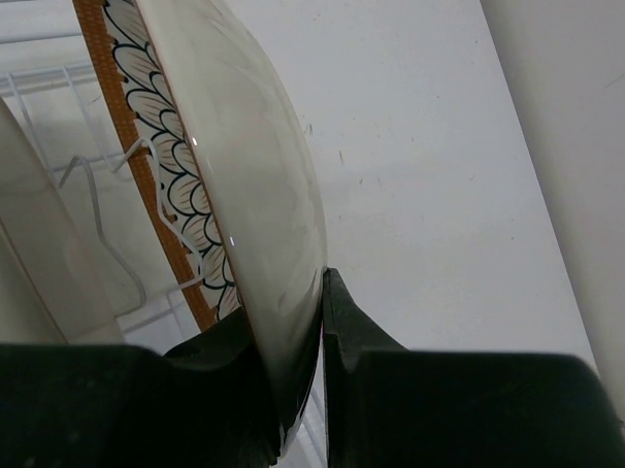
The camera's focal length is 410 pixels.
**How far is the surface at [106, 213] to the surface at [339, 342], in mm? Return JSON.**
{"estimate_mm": 244}

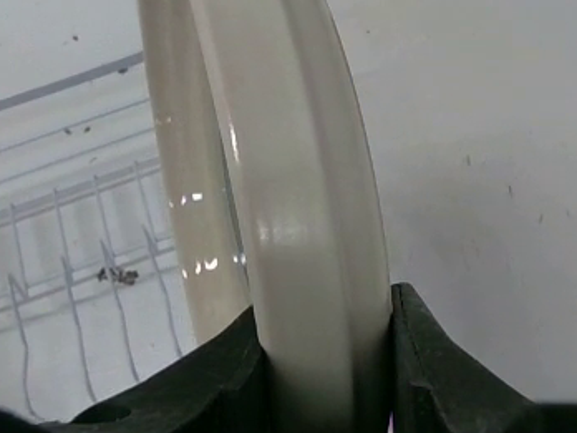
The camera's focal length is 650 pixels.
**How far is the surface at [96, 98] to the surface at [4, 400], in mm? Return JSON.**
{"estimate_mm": 229}

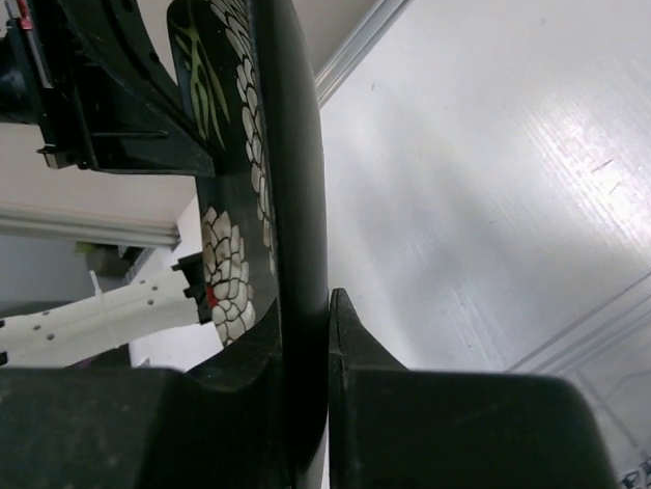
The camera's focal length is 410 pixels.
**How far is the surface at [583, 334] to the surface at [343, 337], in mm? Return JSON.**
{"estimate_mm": 321}

